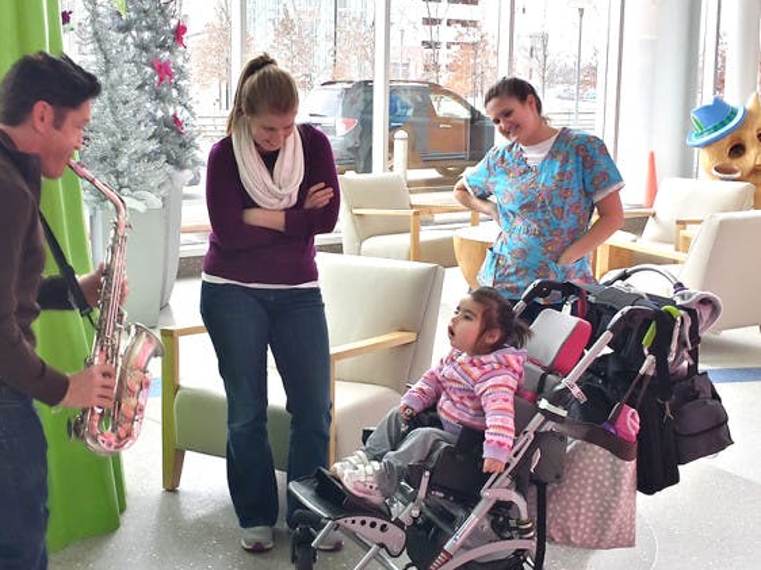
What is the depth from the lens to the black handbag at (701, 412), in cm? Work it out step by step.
Edges: (690, 375), (707, 457)
Real span across the line of sight ~ 22.2 cm
Span in pixels = sqrt((707 - 690)**2 + (457 - 375)**2) = 84 px
Focal length ~ 1100 px
Distance = focal length * real span / span in pixels = 1100 * 22.2 / 84 = 290.7 cm
